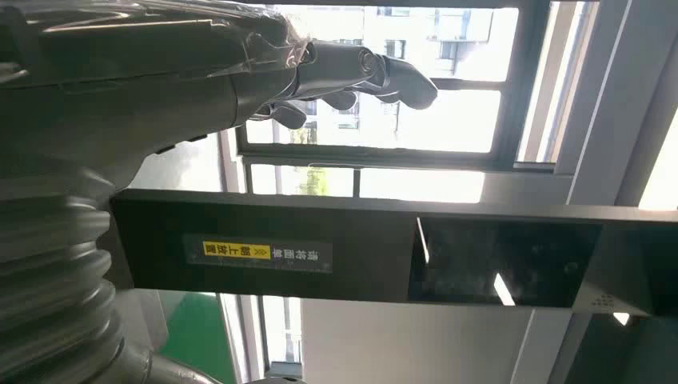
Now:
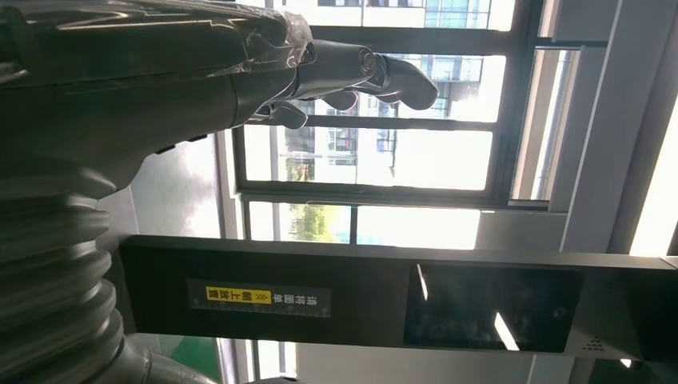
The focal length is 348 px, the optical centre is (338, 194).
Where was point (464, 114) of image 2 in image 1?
[471, 74]
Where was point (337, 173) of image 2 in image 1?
[339, 136]
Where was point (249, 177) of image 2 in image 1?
[251, 139]
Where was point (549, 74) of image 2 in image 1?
[563, 28]
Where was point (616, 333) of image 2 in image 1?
[628, 288]
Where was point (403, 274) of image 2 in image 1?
[406, 228]
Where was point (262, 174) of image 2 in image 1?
[264, 136]
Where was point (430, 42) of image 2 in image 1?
out of view
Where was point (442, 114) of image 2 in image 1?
[448, 74]
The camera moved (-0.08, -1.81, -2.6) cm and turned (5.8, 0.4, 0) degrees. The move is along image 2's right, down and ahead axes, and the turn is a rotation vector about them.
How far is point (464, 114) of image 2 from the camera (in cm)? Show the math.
Same point in image 1: (471, 74)
Lens distortion: small
Corrected for the turn = (471, 74) rotated by (-5.8, -0.4, 0) degrees = (464, 112)
Parallax in y = 112 - 114 = -2 px, too small to triangulate
Estimated depth ≈ 244.2 cm
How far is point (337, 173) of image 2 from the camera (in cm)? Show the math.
Same point in image 1: (339, 136)
Lens distortion: small
Corrected for the turn = (339, 136) rotated by (-5.8, -0.4, 0) degrees = (337, 172)
Parallax in y = 172 - 173 = -1 px, too small to triangulate
Estimated depth ≈ 269.7 cm
